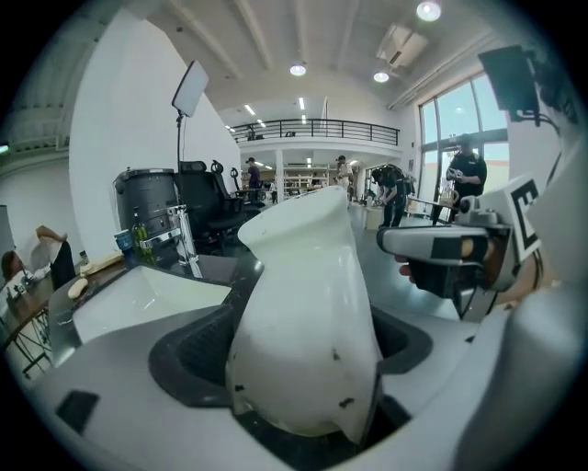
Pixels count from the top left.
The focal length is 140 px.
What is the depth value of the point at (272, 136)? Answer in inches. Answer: That's 206.8 in.
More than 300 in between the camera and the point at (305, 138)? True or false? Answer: False.
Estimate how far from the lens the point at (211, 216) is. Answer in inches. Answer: About 59.6 in from the camera.
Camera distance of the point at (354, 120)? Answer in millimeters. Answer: Estimated at 4518 mm.
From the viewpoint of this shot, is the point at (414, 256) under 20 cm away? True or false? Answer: True.
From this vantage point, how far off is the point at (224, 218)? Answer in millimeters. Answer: The depth is 1402 mm.
